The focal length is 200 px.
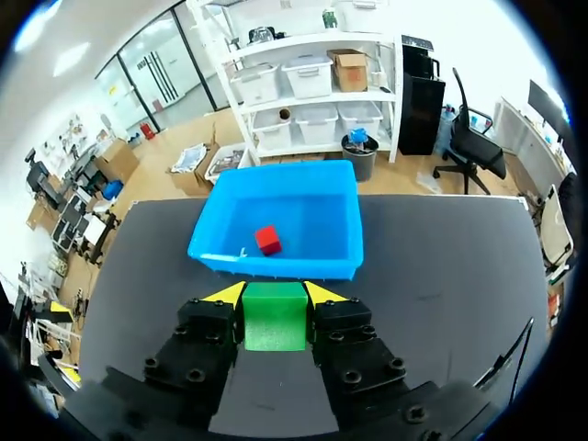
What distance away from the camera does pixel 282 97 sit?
1.10 metres

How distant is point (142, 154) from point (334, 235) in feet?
12.43

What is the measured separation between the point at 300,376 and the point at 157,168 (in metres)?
2.75

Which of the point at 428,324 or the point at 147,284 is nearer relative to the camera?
the point at 428,324

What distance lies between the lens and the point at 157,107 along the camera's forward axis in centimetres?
285.3

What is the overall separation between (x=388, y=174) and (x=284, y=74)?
3.347ft

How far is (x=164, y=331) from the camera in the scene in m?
0.24

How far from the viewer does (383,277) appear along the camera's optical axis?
0.23 metres

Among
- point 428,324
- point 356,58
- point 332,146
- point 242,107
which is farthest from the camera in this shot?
point 332,146

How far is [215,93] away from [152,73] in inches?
56.40

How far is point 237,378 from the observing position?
0.18m

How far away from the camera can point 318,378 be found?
0.17m

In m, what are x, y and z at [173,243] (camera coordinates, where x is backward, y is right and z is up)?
(-0.351, -0.226, -0.060)

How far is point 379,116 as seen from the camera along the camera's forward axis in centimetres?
110.0

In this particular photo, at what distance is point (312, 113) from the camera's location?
4.147ft

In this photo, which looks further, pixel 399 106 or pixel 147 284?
pixel 399 106

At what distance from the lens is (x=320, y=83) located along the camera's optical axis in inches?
36.59

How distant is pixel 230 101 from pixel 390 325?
4.700ft

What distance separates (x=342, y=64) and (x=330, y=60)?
0.10 meters

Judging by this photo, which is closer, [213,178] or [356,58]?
[356,58]

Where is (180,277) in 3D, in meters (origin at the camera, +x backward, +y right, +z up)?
(-0.299, -0.183, -0.113)

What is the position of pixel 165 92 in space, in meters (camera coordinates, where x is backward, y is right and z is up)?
(-2.615, -2.206, 2.302)

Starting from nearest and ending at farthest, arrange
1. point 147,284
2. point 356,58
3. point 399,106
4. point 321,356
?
1. point 321,356
2. point 147,284
3. point 356,58
4. point 399,106
